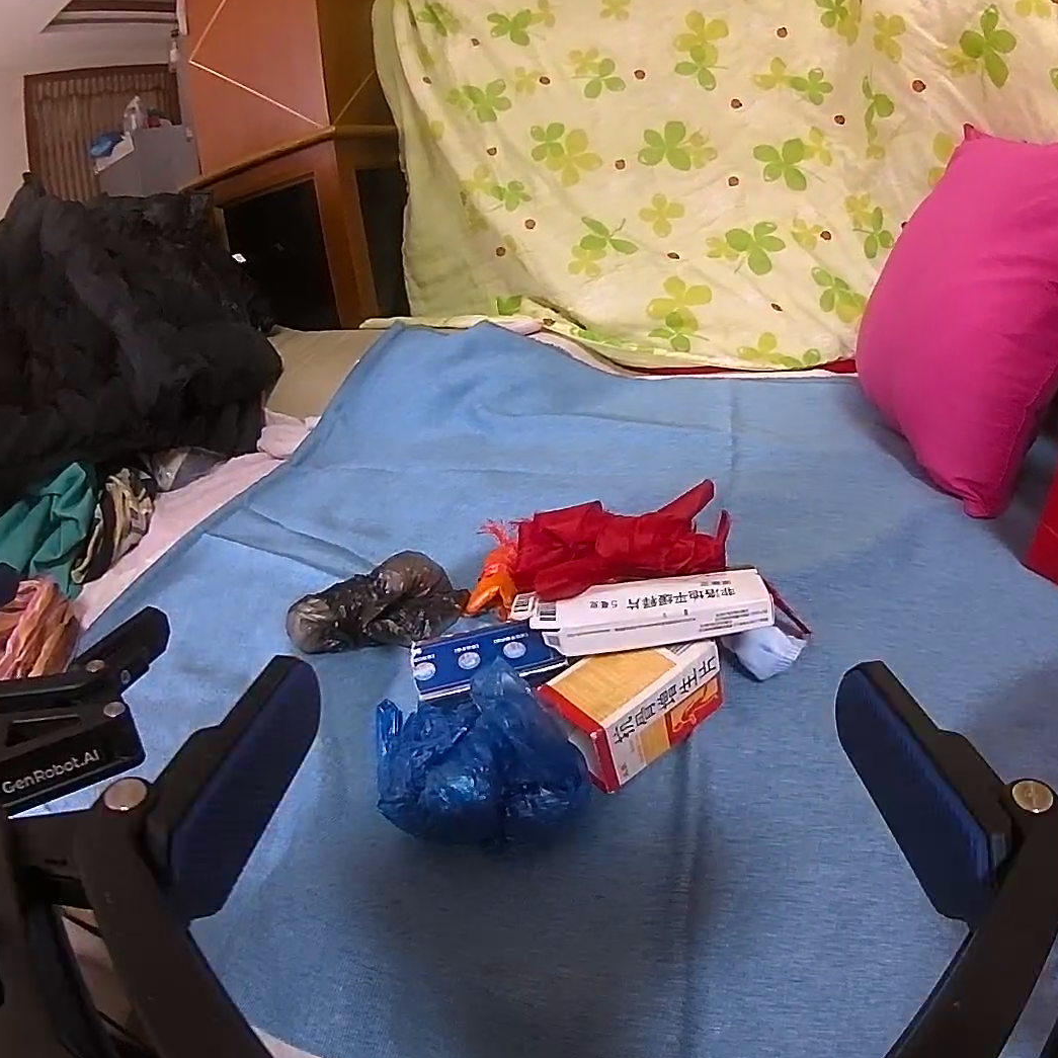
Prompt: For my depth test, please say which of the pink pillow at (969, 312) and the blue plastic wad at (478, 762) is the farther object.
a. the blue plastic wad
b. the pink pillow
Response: b.

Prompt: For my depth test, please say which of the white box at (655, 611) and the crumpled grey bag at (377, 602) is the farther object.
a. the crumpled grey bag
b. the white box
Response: a.

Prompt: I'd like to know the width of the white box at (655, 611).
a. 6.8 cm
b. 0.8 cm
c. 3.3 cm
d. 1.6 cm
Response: c.

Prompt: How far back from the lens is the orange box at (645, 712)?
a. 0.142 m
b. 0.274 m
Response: b.

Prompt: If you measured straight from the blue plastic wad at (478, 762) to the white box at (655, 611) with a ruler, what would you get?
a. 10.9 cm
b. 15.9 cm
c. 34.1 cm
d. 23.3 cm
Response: a.

